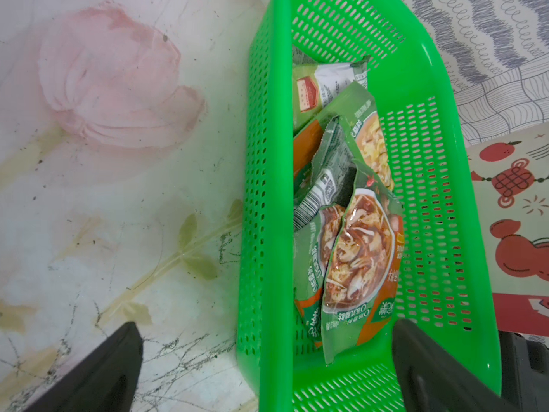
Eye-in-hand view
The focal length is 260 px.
Should you shift left or right to be lined up with the green packet at [361, 279]? -> right
Ignoring left-right and up-down, how far ahead of the fingers along the gripper's axis is the green packet at [361, 279]? -> roughly 10.5 cm
Distance between end-effector fingertips and the green basket at [335, 11]? -> roughly 28.4 cm
